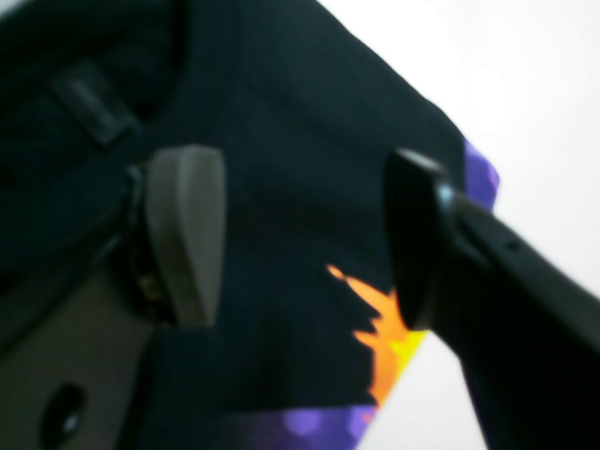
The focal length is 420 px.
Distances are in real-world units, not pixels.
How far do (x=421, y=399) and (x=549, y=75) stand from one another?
0.776 feet

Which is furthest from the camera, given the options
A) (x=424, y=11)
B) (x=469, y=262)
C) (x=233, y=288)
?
(x=424, y=11)

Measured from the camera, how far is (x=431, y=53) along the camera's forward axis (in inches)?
10.50

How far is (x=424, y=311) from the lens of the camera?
0.10 meters

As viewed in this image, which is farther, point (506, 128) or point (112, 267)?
point (506, 128)

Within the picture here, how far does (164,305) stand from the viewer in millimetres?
94

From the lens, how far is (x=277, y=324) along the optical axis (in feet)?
0.66

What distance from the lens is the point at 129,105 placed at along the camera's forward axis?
0.665 ft

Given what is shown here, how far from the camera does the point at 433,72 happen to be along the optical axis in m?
0.26

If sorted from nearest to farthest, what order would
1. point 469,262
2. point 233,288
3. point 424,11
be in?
point 469,262 < point 233,288 < point 424,11

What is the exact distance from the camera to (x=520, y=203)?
0.27 m

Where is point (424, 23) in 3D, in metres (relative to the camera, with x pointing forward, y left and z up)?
(0.270, -0.081, 0.131)

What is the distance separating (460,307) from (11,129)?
199mm

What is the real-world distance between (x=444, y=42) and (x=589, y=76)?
0.12 meters

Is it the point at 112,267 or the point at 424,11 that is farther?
the point at 424,11

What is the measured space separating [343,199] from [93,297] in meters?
0.16

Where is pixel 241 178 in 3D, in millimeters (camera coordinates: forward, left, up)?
(204, 28, 23)

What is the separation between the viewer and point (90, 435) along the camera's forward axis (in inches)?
2.92

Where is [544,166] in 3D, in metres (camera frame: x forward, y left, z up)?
(0.277, -0.162, 0.039)

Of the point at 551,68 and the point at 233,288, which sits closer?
the point at 233,288

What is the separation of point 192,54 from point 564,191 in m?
0.25

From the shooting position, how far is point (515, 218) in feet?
0.86

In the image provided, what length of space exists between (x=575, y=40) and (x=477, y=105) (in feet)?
0.38
